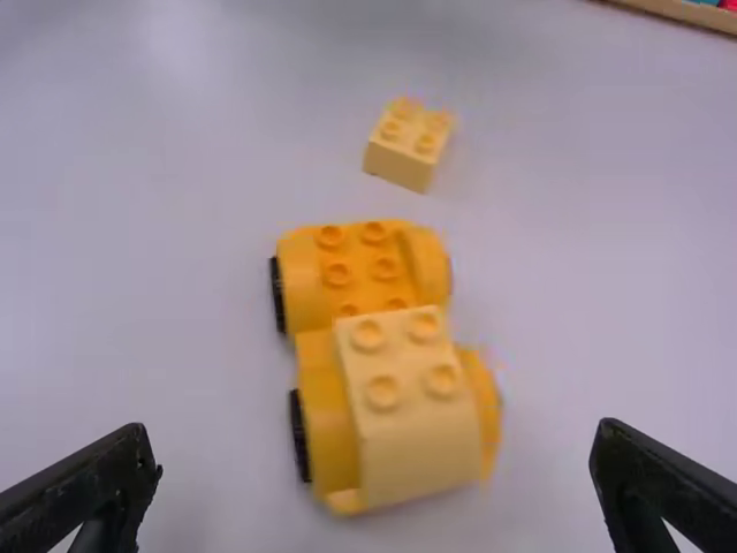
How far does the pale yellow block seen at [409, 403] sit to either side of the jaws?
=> right: 9 mm
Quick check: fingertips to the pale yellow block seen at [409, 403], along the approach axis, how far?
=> approx. 20 mm
